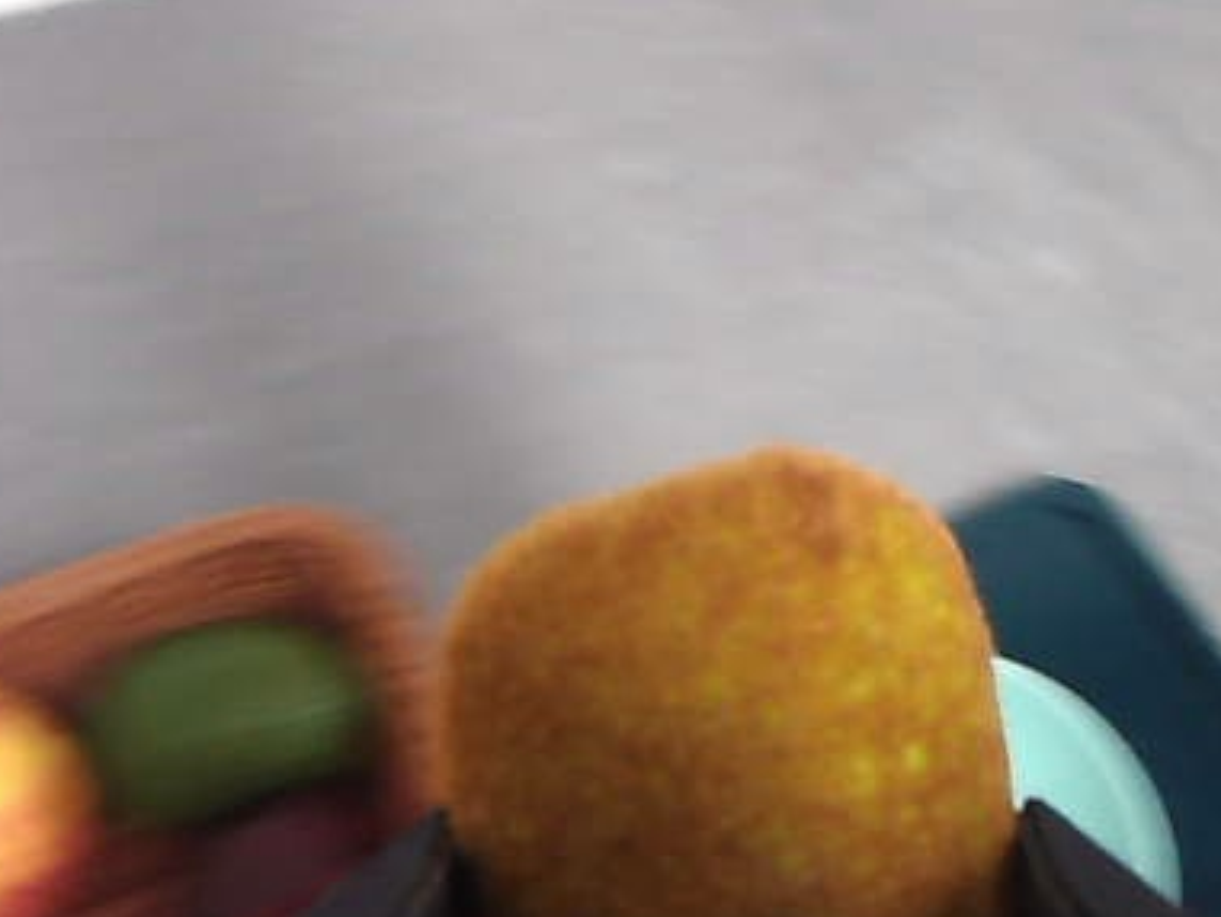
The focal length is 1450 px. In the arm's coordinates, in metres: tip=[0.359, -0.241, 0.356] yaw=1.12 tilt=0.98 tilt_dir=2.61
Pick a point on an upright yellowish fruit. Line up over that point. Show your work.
Upright yellowish fruit: at (738, 854)
Going straight down, the gripper lands at: (756, 849)
Error right in the picture ≈ -0.004 m
Error up in the picture ≈ -0.008 m
Picture right, in the arm's axes = (cos(yaw), sin(yaw)) = (cos(1.12), sin(1.12)) = (0.436, 0.900)
Picture up, in the arm's axes = (-sin(yaw), cos(yaw)) = (-0.900, 0.436)
Move = error right × picture right + error up × picture up = -0.004 × (0.436, 0.900) + (-0.008) × (-0.900, 0.436) = (0.005, -0.007) m
Target = tip + move = (0.359, -0.241) + (0.005, -0.007) = (0.364, -0.248) m
Distance to move = √(0.005² + (-0.007)²) = 0.009 m
Lined up already (within 0.02 m)? 0.009 < 0.02, so yes
